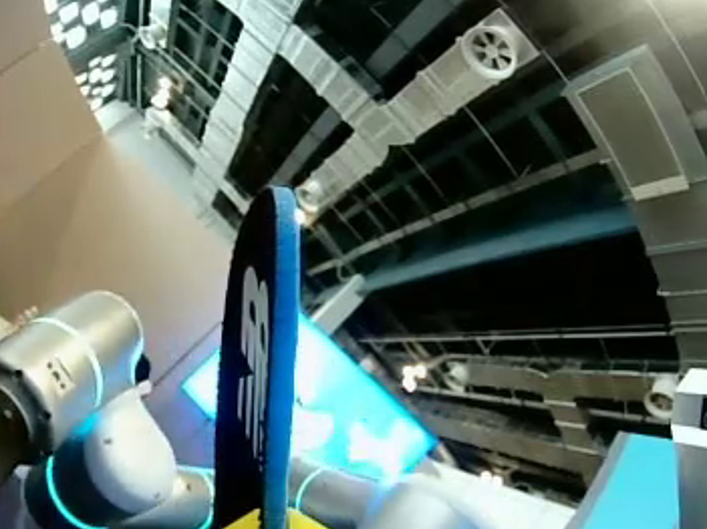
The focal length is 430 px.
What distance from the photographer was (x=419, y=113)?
4573 mm

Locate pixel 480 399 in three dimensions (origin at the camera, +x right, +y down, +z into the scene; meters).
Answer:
(2.418, 2.382, 7.399)

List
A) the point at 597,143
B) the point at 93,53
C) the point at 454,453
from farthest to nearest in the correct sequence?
1. the point at 454,453
2. the point at 93,53
3. the point at 597,143

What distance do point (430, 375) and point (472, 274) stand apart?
8.959 feet

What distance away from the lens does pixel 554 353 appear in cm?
595.9

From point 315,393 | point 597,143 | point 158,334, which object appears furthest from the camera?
point 597,143

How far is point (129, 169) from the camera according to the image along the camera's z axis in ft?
7.434

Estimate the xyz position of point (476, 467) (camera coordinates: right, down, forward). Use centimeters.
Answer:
(257.4, 386.0, 752.6)

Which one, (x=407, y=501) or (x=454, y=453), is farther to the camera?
(x=454, y=453)

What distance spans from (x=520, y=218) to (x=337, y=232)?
3485 mm

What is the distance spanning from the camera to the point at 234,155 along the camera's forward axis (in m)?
7.315

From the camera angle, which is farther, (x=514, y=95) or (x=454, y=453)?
(x=454, y=453)

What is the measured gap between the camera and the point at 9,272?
1759 mm

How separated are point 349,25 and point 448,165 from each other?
7.173 ft

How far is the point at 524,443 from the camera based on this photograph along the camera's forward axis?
6696 millimetres

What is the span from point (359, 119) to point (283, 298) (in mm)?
5392

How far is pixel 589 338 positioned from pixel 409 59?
4.311m

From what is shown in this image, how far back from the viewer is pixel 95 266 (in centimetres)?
198.6

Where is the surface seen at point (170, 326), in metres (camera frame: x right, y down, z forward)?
(-0.932, 0.302, 2.019)

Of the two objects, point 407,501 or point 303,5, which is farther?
point 303,5

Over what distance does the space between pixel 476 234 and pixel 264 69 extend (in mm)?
3637

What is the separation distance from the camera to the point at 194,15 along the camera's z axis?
5.593 meters

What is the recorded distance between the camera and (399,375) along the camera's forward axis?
28.056 ft
